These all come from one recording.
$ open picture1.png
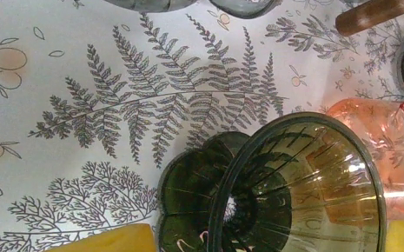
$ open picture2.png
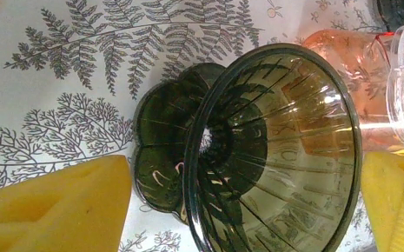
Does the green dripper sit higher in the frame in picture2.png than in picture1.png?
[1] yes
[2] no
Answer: 1
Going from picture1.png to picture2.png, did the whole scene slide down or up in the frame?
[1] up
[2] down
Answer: 1
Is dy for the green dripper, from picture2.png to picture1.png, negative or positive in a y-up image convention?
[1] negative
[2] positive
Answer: 1
